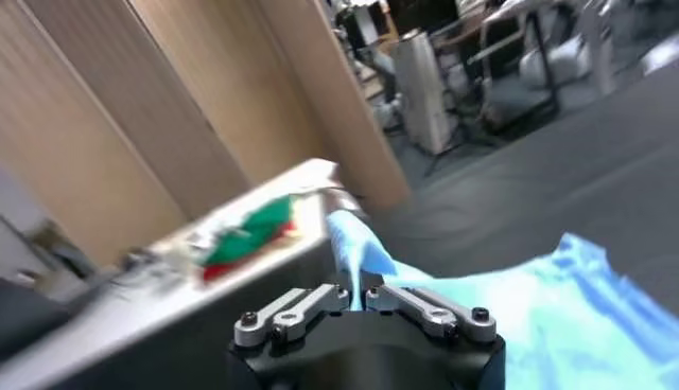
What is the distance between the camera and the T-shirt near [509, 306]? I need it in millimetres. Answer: 300
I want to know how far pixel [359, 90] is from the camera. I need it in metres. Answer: 1.380
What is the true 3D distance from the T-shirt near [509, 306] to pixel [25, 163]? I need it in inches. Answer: 80.3
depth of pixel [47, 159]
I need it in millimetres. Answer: 1609
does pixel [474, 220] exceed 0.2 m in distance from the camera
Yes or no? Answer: Yes.
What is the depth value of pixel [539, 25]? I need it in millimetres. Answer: 2090
